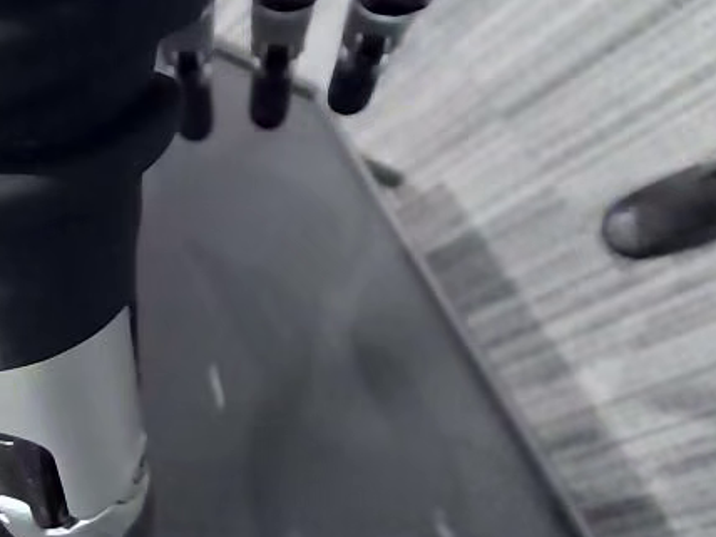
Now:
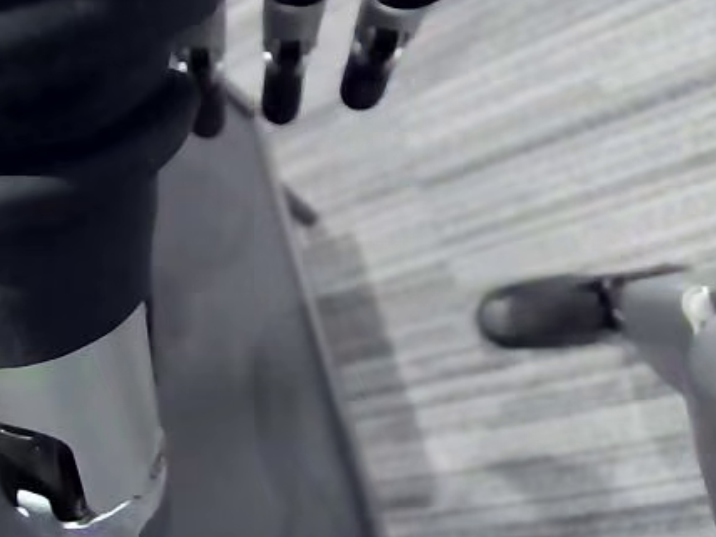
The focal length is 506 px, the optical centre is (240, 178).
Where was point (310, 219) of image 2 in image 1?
[396, 181]
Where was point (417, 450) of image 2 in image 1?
[570, 386]
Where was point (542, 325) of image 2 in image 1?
[677, 226]
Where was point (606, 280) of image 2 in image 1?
out of view
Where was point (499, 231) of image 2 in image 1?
[603, 141]
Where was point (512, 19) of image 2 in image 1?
out of view
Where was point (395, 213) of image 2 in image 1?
[484, 151]
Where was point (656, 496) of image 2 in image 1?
out of view
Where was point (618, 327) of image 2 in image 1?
out of view
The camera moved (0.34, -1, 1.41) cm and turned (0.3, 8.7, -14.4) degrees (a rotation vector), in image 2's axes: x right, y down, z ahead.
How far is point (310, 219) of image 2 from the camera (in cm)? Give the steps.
Match in image 1: (396, 181)
Lens distortion: small
Without the rotation = (396, 181) rotated by (-0.3, -8.7, 14.4) degrees = (310, 211)
Disparity in y = 211 - 219 = -8 px, too small to triangulate
Depth ≈ 66.1 cm
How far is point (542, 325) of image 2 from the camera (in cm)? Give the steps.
Match in image 1: (677, 226)
Lens distortion: small
Without the rotation = (677, 226) rotated by (-0.3, -8.7, 14.4) degrees = (536, 311)
Disparity in y = 311 - 325 = -14 px
Pixels from centre = 311 - 178 = 133 px
Depth = (focal length · move down - pixels from centre · move ahead) / disparity = (506 · (-1) - 133 · 1.41) / (-14) = (-506 - 187.53) / (-14) = -693.53 / (-14) = 49.5 cm
